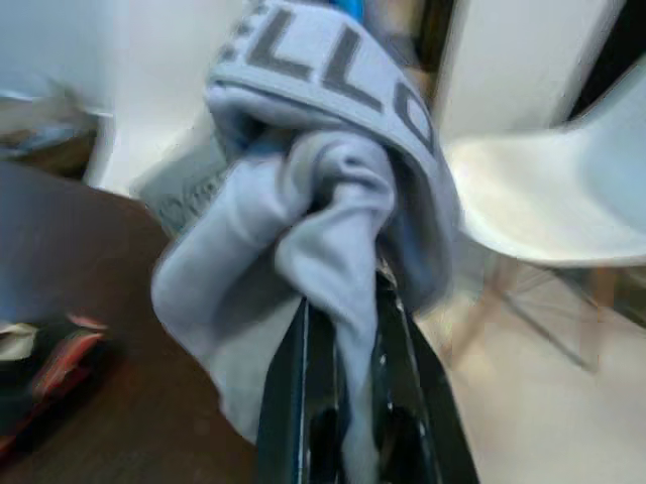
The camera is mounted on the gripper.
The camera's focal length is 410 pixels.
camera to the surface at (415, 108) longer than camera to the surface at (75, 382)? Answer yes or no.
No

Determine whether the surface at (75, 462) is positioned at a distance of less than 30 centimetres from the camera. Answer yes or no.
Yes

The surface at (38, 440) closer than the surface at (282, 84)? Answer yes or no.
No

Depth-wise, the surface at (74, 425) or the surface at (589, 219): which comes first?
Closer: the surface at (74, 425)

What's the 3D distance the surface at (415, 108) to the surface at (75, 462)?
Somewhere around 24 centimetres.

